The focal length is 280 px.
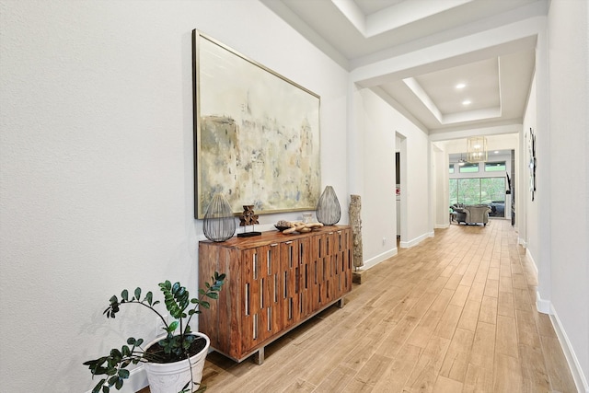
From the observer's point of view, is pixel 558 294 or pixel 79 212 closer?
pixel 79 212

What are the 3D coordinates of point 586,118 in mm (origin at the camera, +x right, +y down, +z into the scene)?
(1458, -390, 1407)

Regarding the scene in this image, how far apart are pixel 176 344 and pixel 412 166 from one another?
18.8 ft

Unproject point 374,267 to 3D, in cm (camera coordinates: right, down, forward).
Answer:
(117, 104, 413)

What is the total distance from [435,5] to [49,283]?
141 inches

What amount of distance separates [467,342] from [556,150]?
1.61 m

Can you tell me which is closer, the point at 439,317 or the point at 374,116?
the point at 439,317

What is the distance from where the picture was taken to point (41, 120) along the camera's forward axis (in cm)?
121

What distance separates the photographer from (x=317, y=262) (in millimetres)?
2332

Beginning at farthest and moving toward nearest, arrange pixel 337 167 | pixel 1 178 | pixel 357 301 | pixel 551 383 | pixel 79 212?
1. pixel 337 167
2. pixel 357 301
3. pixel 551 383
4. pixel 79 212
5. pixel 1 178

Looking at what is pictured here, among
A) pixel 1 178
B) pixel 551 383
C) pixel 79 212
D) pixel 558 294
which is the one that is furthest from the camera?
pixel 558 294

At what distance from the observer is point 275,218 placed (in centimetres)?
248

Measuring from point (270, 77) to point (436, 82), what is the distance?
359 centimetres

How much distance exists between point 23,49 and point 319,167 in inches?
91.9

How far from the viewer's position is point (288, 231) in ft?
7.29

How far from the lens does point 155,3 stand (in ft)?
5.36

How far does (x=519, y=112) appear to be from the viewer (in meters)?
5.71

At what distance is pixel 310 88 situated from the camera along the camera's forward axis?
9.69 feet

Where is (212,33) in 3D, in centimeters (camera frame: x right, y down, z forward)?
(-57, -113, 195)

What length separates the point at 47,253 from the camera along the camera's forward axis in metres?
1.23

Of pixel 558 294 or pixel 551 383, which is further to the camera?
pixel 558 294

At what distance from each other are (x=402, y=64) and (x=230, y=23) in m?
2.07

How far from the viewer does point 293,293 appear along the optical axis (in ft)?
6.75
